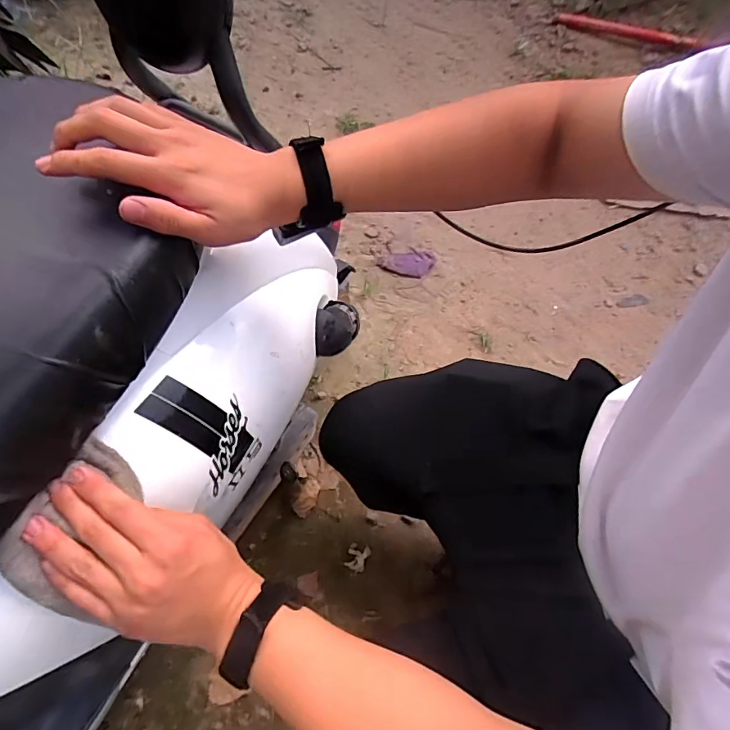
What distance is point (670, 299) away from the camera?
1100 mm

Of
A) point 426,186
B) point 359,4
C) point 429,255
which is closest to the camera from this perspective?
point 426,186

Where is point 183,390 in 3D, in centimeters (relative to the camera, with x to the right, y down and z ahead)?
(-15.7, 2.2, 39.6)

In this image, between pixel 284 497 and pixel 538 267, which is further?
pixel 538 267

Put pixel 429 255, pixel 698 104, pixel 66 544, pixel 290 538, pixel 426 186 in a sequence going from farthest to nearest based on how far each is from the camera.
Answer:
pixel 429 255, pixel 290 538, pixel 426 186, pixel 66 544, pixel 698 104

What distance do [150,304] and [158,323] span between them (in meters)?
0.02

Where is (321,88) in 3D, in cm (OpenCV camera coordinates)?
(-14.3, -90.3, 147.9)

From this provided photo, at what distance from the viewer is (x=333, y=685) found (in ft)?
1.02

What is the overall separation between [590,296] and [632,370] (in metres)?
0.21

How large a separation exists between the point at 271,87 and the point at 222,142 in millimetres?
1316

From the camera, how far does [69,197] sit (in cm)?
33.4

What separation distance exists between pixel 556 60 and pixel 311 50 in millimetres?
854

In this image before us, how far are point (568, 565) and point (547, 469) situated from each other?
0.303ft

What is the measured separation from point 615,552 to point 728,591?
0.17m

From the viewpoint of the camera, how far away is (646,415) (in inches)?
13.75

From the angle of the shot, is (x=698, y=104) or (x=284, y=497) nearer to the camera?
(x=698, y=104)

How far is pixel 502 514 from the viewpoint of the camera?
47.0 cm

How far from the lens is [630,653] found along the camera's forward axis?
404mm

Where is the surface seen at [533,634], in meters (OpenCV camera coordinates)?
(0.152, 0.243, 0.420)

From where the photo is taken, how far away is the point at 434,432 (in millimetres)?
537

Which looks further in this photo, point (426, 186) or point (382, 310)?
point (382, 310)

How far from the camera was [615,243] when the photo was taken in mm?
1183

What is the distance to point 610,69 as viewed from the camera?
5.158 ft
